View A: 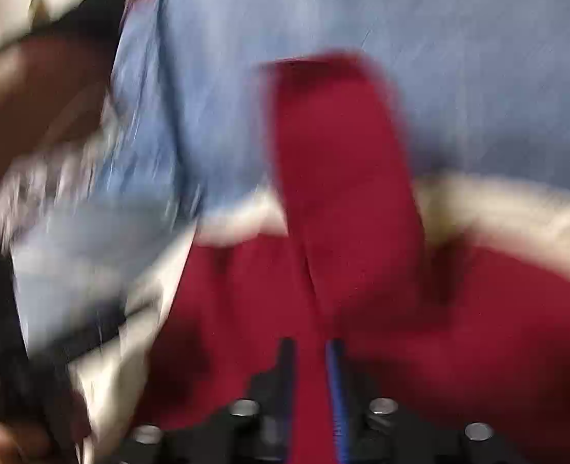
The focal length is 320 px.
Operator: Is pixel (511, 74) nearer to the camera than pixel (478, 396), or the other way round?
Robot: Pixel (478, 396)
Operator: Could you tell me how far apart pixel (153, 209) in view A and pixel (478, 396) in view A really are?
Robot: 485 millimetres
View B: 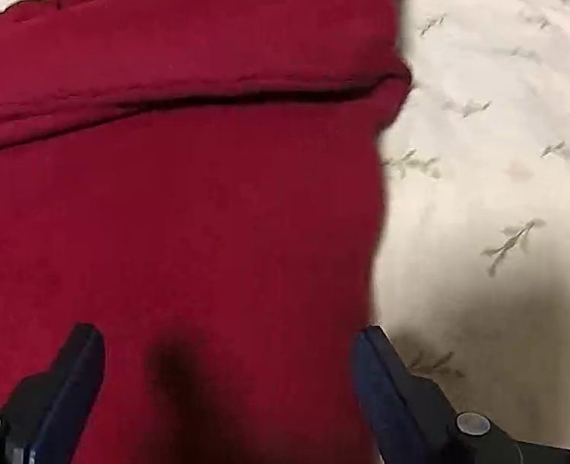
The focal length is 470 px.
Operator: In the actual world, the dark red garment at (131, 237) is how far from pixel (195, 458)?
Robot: 85 millimetres
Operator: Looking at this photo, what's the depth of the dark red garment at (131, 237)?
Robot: 168 millimetres
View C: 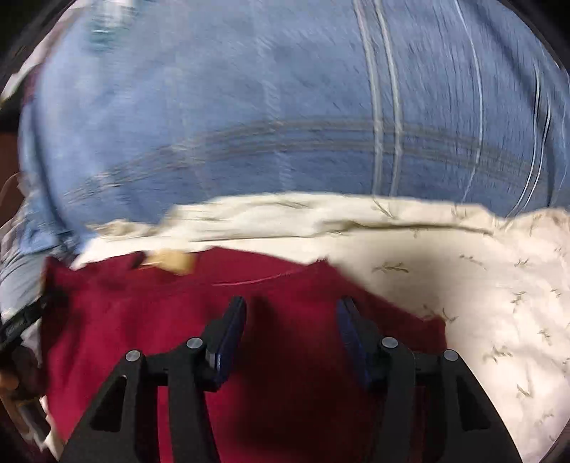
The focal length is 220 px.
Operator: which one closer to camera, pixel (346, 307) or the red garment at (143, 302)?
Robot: Pixel (346, 307)
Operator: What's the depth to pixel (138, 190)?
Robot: 183 millimetres
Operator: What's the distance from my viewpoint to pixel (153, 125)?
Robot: 141 millimetres
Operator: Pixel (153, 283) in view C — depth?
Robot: 151 millimetres
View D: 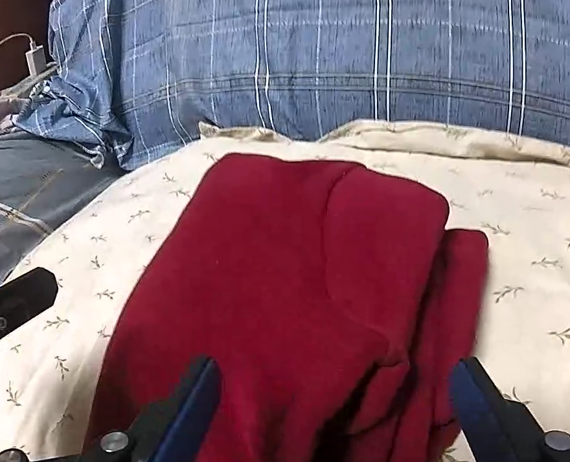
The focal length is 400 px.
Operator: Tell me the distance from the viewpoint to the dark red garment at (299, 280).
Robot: 194 millimetres
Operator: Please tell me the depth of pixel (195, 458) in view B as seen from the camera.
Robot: 122 millimetres
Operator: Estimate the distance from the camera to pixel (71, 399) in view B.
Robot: 85 millimetres
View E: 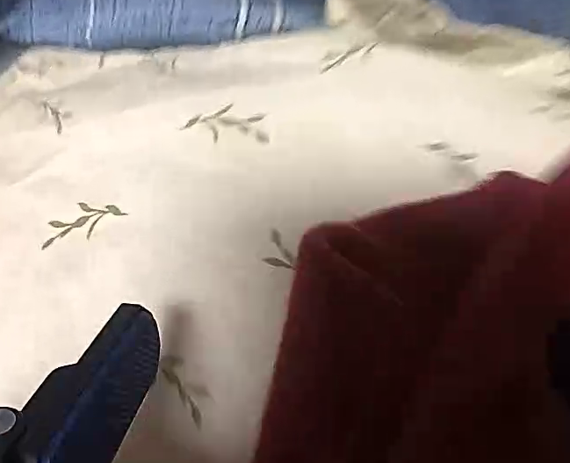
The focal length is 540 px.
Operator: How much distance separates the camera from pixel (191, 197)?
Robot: 148 millimetres
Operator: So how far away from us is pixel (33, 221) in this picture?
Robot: 148 millimetres
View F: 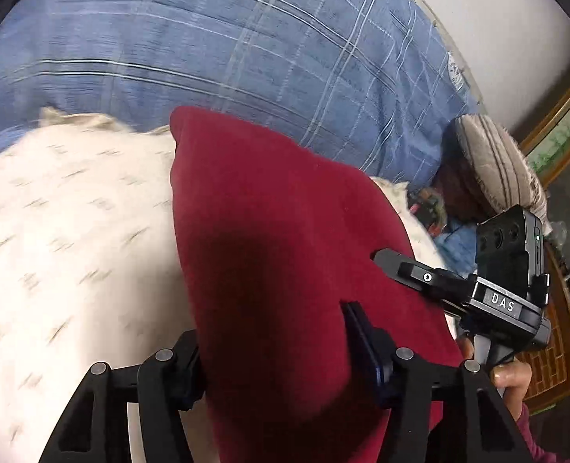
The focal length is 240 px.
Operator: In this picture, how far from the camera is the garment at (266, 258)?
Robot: 96 millimetres
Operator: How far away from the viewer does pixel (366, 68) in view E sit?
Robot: 161 millimetres
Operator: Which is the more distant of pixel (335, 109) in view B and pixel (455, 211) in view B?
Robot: Pixel (335, 109) in view B
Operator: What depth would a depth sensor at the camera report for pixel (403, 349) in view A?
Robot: 179 millimetres
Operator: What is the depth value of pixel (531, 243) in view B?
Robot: 138 millimetres
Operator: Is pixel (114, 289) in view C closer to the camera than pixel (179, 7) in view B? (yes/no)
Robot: Yes
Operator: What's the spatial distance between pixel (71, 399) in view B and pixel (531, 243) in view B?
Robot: 139 millimetres
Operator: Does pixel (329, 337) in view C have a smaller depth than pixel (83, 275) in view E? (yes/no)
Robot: Yes
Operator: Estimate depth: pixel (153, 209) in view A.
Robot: 475 millimetres
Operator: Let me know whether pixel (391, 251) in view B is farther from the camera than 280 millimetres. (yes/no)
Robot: No
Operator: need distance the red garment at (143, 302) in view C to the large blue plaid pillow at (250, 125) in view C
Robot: 147 millimetres
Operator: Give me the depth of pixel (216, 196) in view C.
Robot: 173 millimetres
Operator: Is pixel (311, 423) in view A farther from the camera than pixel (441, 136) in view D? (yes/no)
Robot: No
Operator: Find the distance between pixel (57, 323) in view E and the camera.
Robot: 133 millimetres
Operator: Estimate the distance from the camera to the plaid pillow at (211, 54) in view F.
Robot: 208 millimetres
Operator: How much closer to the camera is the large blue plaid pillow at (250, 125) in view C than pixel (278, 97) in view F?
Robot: 144 millimetres
